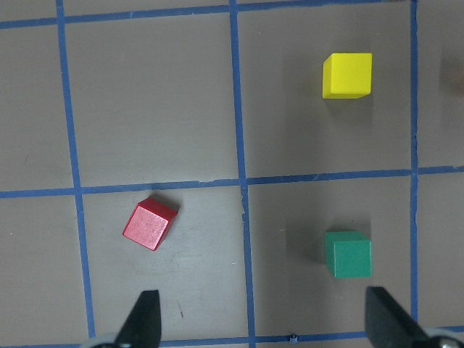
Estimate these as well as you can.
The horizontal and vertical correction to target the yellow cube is 4.9 inches right and 5.8 inches up.
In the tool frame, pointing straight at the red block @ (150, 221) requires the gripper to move down.
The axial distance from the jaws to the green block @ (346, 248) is 10.6 inches.
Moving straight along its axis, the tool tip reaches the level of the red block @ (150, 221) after 10.8 inches.
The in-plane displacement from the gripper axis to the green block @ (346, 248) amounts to 5.2 inches right and 2.7 inches down.
